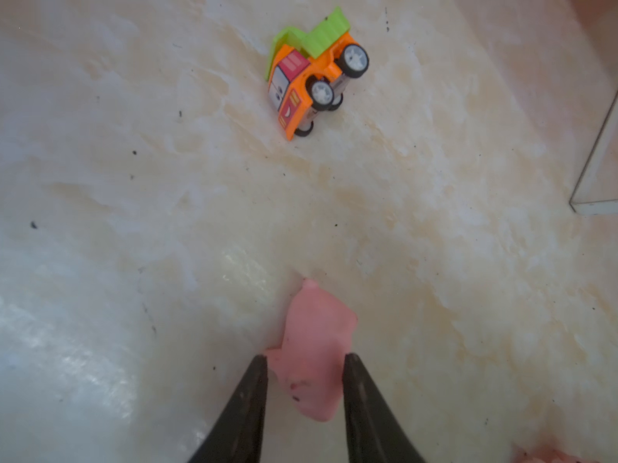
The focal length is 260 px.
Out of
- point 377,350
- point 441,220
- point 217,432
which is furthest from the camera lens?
point 441,220

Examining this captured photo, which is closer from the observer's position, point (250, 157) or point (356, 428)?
point (356, 428)

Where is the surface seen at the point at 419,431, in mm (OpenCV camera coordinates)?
(62, 105, 151)

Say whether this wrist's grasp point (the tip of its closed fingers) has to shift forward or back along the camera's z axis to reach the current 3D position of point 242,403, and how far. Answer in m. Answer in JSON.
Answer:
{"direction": "back", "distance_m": 0.026}

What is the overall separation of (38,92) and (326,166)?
11.8 centimetres

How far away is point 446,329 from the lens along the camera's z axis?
0.528ft

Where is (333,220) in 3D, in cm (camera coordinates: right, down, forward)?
(1.2, -0.5, 13.5)

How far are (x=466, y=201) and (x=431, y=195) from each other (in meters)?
0.030

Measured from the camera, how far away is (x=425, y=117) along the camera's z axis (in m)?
0.161

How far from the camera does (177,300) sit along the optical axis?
10.7 cm

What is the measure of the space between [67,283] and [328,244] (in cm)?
10.7

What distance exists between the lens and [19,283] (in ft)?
0.291

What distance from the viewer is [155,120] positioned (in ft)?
0.346

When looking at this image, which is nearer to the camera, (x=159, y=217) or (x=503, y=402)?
(x=159, y=217)

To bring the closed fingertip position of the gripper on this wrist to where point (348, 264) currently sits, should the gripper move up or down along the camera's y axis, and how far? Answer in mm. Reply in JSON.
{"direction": "up", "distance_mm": 30}

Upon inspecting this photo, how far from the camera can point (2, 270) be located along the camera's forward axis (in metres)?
0.087

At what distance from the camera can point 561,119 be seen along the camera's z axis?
21.6 centimetres

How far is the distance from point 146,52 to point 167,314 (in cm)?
10.3

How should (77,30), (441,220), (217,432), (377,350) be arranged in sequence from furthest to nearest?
(441,220) → (377,350) → (77,30) → (217,432)

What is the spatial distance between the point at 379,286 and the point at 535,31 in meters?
0.241

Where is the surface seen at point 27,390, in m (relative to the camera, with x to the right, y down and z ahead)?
(-0.097, 0.051, 0.089)

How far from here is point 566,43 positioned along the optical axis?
225 mm

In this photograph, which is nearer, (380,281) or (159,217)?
(159,217)

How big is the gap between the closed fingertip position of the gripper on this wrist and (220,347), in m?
0.039

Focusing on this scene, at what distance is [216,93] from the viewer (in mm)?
114

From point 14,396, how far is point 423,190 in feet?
0.649

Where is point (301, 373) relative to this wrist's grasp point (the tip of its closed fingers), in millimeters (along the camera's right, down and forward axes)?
(0, 6, 9)
